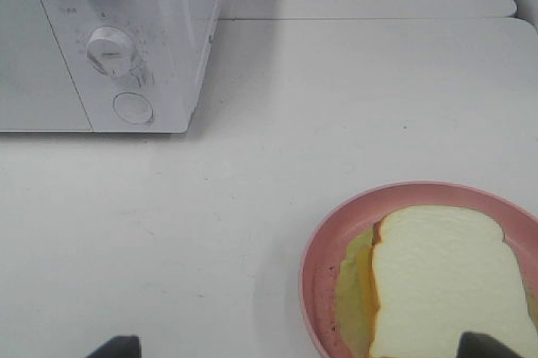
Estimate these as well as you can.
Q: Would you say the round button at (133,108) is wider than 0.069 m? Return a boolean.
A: False
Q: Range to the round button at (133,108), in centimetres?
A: 50.0
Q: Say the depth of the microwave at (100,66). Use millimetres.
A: 448
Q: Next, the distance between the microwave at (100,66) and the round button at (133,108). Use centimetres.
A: 5.8
